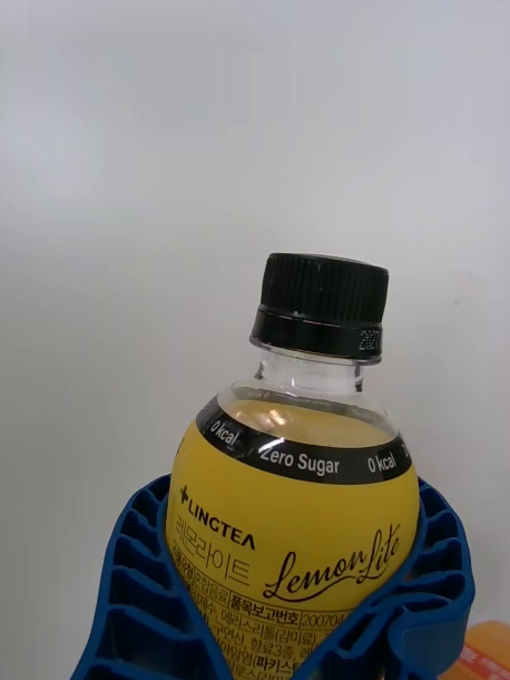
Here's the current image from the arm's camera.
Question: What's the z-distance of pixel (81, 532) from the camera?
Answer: 9.5 in.

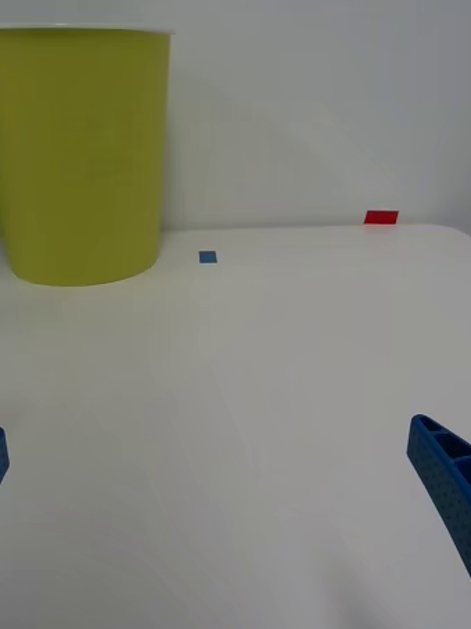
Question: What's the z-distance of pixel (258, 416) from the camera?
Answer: 13.5 in.

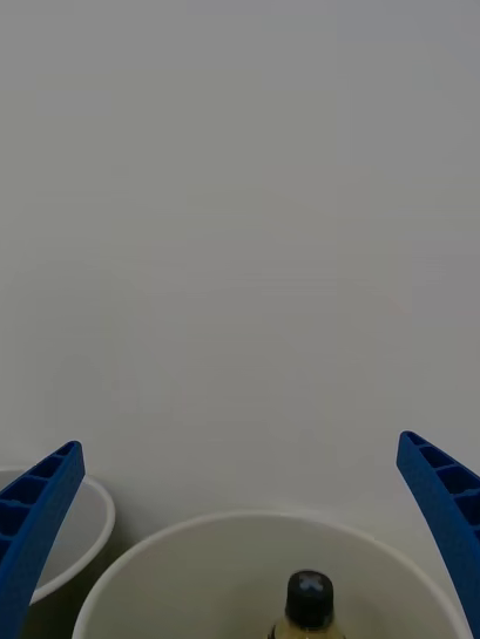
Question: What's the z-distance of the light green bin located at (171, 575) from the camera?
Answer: 12.5 in.

